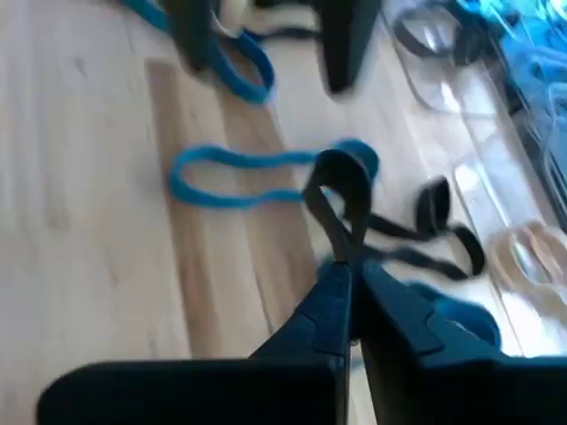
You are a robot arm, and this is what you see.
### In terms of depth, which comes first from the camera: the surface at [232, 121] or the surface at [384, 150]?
The surface at [232, 121].

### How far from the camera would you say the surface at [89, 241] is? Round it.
8in.

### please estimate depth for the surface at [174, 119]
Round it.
10in.

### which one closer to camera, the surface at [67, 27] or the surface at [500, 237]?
The surface at [67, 27].

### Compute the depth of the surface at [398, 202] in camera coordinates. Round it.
12in.

